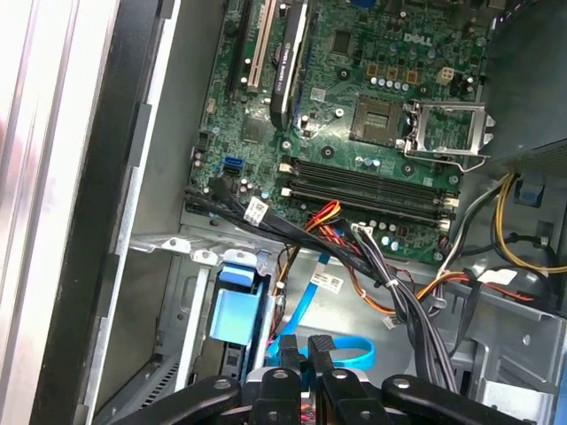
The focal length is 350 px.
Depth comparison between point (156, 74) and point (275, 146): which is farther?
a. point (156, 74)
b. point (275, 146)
b
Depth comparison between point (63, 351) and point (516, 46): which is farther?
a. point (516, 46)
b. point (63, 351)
a
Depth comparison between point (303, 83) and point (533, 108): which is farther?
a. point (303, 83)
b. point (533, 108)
a
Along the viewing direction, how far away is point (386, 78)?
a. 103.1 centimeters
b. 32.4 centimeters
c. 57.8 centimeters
b
